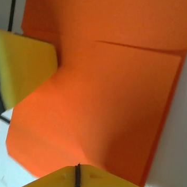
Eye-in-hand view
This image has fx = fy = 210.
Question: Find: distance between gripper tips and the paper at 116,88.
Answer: 4.6 centimeters from the fingertips.

